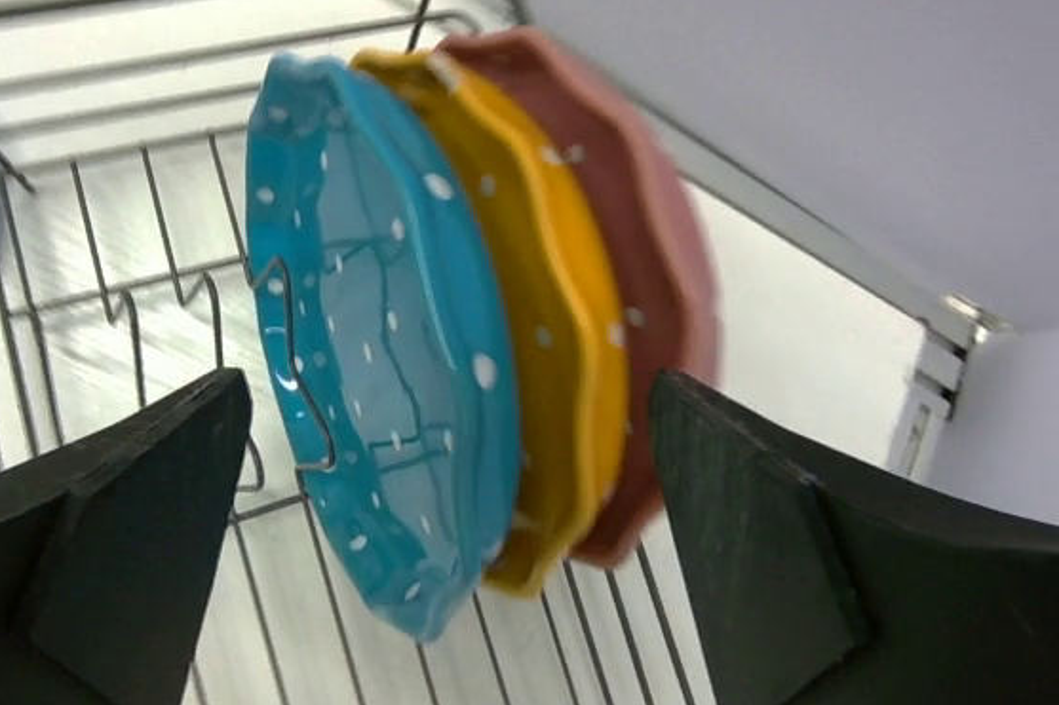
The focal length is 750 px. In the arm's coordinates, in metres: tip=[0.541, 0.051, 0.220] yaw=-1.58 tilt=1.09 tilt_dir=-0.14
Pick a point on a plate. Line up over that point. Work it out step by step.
Plate: pixel (398, 335)
Where the gripper would land: (360, 412)
Error right in the picture ~ 0.005 m
Error up in the picture ~ 0.022 m
Picture right, in the arm's axes = (cos(yaw), sin(yaw)) = (cos(-1.58), sin(-1.58)) = (-0.009, -1.000)
Picture up, in the arm's axes = (-sin(yaw), cos(yaw)) = (1.000, -0.009)
Move = error right * picture right + error up * picture up = 0.005 * (-0.009, -1.000) + 0.022 * (1.000, -0.009) = (0.022, -0.005) m
New position = tip + move = (0.541, 0.051) + (0.022, -0.005) = (0.563, 0.046) m
Length of the move = sqrt(0.022**2 + (-0.005)**2) = 0.023 m
Lined up before moving (within 0.02 m)? 0.023 >= 0.02, so no
